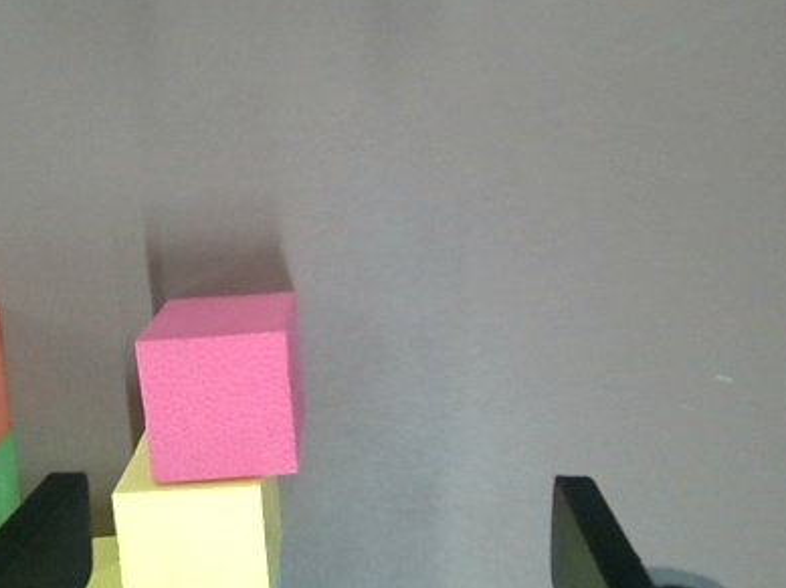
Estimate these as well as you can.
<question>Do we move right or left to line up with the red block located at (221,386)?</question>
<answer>Left</answer>
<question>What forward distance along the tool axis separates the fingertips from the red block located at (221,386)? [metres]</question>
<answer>~0.129 meters</answer>
